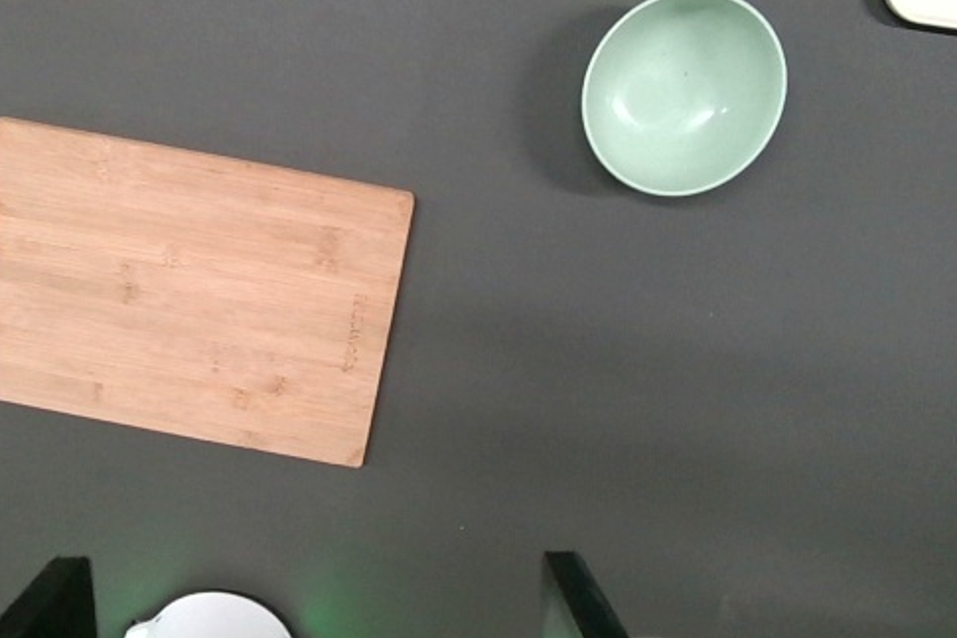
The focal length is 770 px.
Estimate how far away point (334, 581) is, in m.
0.709
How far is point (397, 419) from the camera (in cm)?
65.4
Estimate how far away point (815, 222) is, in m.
0.584
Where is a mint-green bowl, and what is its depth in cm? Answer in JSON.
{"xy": [685, 83], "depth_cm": 55.1}
